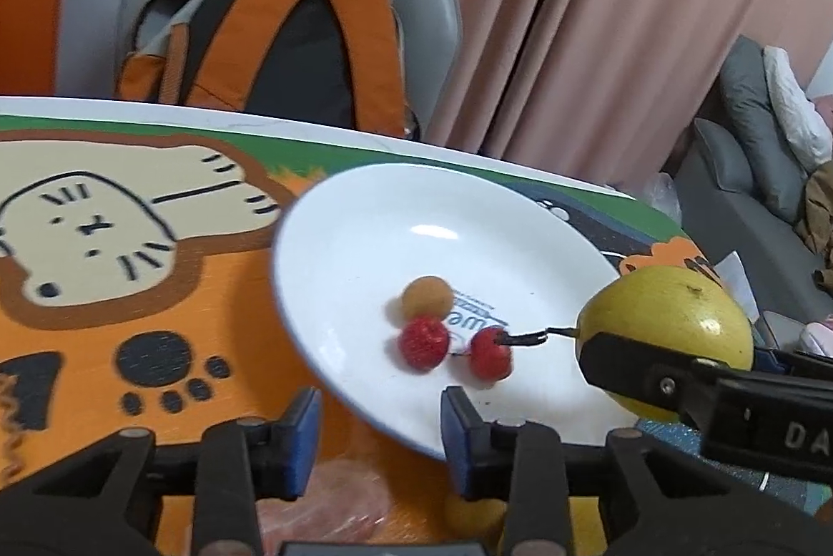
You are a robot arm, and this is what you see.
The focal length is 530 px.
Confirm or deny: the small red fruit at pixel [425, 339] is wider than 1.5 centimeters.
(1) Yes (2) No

(1) Yes

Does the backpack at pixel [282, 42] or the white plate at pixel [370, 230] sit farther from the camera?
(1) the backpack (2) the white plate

(1) the backpack

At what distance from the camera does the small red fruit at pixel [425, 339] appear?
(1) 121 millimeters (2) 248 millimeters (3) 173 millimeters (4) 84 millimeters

(2) 248 millimeters

